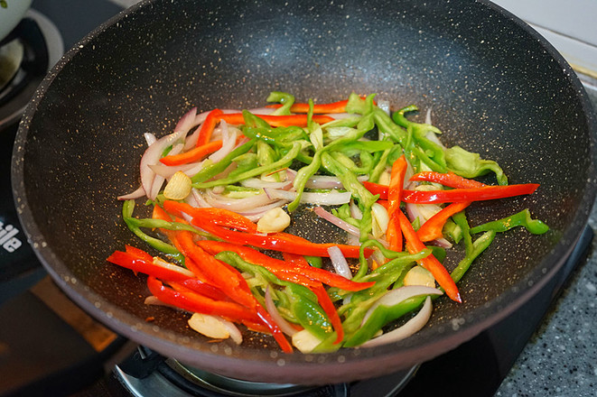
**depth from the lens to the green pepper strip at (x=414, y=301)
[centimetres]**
37.7

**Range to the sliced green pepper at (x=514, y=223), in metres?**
0.402

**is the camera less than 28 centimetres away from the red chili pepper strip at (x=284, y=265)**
No.

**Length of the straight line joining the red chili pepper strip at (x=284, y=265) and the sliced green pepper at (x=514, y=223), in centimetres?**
11.3

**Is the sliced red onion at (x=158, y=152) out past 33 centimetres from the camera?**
Yes.

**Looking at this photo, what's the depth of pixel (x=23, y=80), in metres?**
0.492

